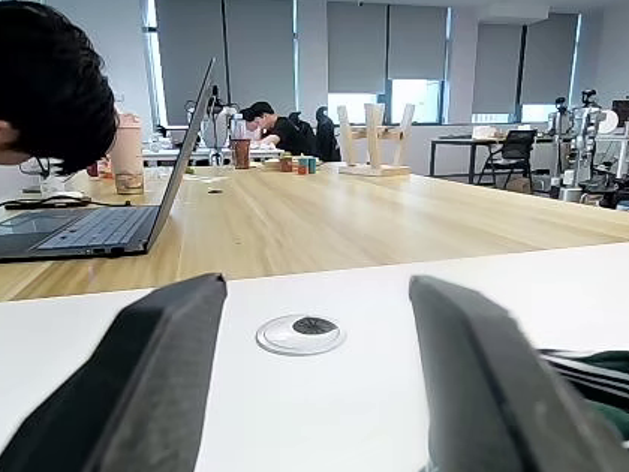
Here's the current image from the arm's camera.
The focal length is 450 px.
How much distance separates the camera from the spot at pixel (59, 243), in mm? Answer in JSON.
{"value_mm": 511}
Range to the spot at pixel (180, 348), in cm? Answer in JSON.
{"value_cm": 7.3}
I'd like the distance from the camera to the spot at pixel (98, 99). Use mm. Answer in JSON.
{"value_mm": 548}
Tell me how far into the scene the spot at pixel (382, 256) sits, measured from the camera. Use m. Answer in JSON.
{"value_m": 0.499}
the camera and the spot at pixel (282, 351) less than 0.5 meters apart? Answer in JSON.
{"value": true}
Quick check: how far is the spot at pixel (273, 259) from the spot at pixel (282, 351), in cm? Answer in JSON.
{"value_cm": 25.7}
